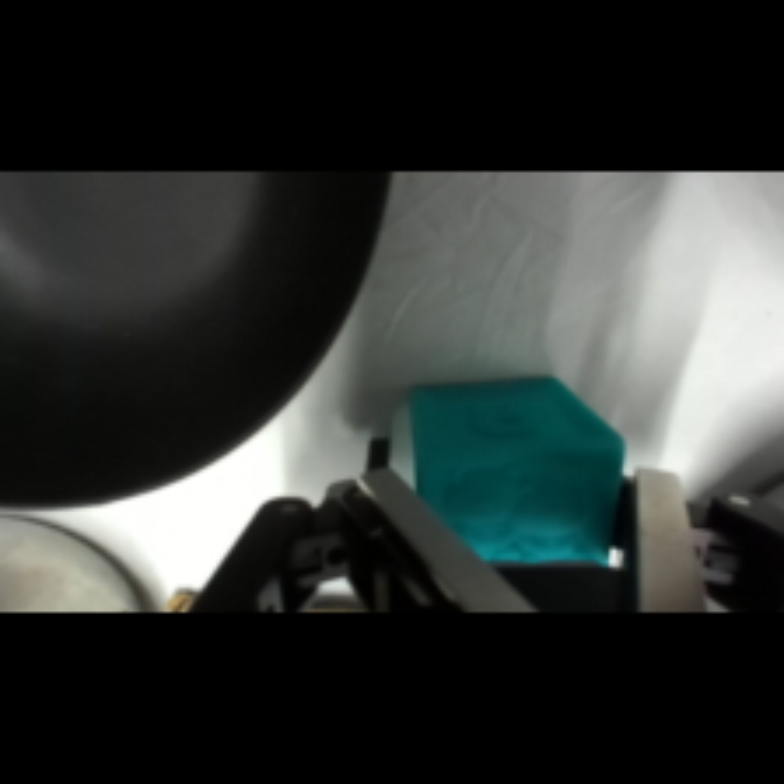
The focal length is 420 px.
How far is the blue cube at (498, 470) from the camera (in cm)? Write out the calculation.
Real span ≈ 5.3 cm
Edges: (414, 470), (621, 470)
Span in pixels = 621 - 414 = 207 px
Depth = focal length · real span / span in pixels = 420 · 5.3 / 207 = 10.8 cm
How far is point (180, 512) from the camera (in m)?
0.173
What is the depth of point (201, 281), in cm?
14.0
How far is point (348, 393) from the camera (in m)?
0.156
